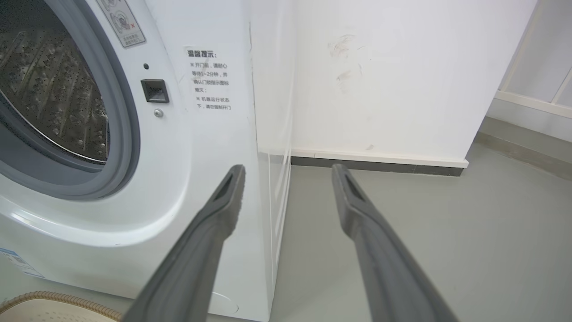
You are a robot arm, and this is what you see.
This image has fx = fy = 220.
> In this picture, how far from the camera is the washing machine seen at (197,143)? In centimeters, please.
Approx. 21.3 cm.
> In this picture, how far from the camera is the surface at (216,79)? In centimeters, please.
Approx. 17.7 cm.
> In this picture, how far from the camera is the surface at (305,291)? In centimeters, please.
Approx. 51.4 cm.
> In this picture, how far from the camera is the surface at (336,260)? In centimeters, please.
Approx. 58.1 cm.
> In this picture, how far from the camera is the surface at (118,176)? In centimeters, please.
Approx. 27.7 cm.
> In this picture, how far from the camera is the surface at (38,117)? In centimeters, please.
Approx. 38.7 cm.
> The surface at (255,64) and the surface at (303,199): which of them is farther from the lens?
The surface at (303,199).
